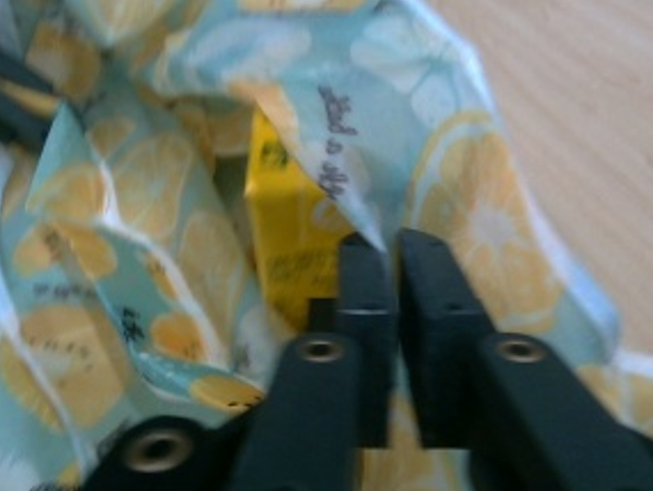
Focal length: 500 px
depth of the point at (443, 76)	0.122 meters.
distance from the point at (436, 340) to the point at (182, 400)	0.098 meters.
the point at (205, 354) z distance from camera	0.159 meters.
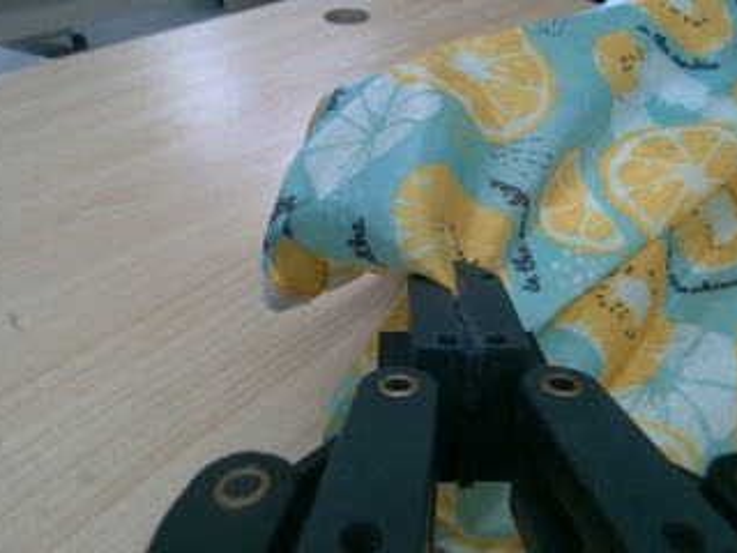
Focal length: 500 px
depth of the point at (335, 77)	0.432 meters.
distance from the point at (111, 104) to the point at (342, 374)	0.315 meters.
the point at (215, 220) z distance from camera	0.300 meters.
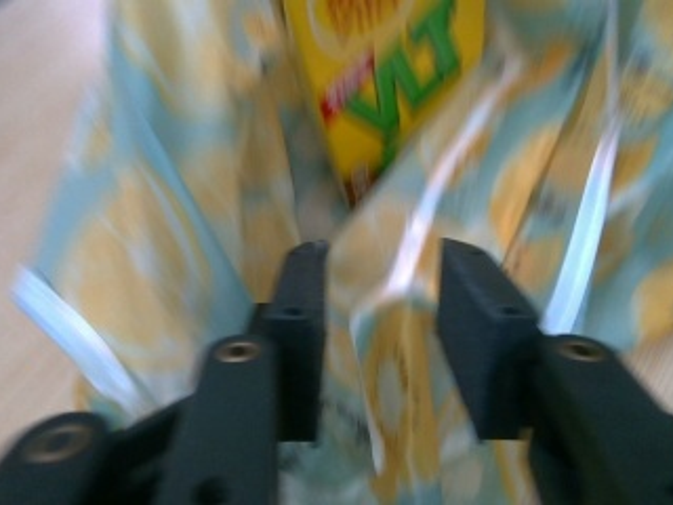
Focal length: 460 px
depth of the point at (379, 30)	0.145 meters.
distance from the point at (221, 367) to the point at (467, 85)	0.152 meters.
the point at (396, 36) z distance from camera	0.149 meters.
